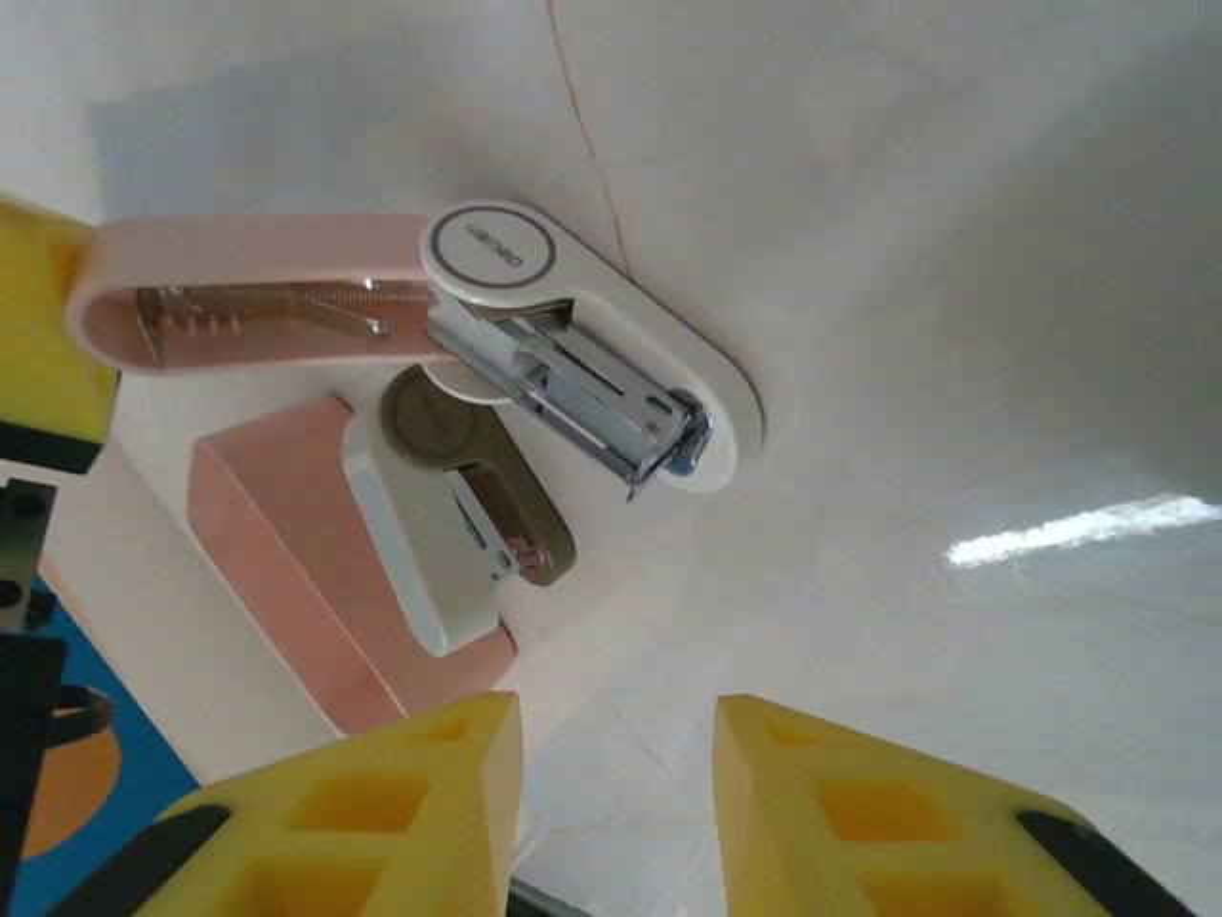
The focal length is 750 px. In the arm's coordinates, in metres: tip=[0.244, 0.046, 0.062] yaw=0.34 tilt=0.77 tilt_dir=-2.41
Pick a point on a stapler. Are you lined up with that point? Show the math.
Stapler: at (575, 381)
Spot straight below the gripper: (830, 506)
Offset right in the image ≈ -0.040 m
Offset up in the image ≈ 0.015 m
Image right, in the arm's axes = (cos(yaw), sin(yaw)) = (cos(0.34), sin(0.34)) = (0.943, 0.333)
Image up, in the arm's axes = (-sin(yaw), cos(yaw)) = (-0.333, 0.943)
Move = offset right × image right + offset up × image up = -0.040 × (0.943, 0.333) + 0.015 × (-0.333, 0.943) = (-0.043, 0.001) m
Goal = tip + move = (0.244, 0.046) + (-0.043, 0.001) = (0.201, 0.047) m
Distance to move = √((-0.043)² + 0.001²) = 0.043 m
Lined up (within 0.02 m)? 0.043 ≥ 0.02, so no
